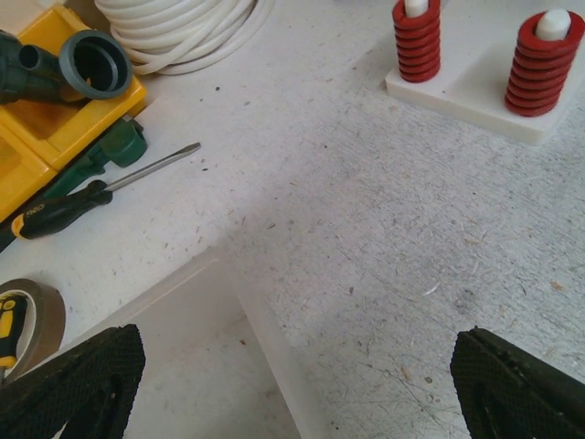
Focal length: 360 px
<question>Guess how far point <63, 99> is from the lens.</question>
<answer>0.361 m.</answer>
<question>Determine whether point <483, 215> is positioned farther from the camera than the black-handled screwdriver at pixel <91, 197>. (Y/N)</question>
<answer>N.</answer>
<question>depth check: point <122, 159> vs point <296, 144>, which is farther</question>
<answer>Point <122, 159>.</answer>
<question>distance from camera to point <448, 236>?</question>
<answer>0.221 m.</answer>
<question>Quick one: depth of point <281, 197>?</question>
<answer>0.276 m.</answer>
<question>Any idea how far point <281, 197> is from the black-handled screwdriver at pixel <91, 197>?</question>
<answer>0.186 m.</answer>
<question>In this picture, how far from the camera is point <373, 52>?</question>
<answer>0.314 m.</answer>
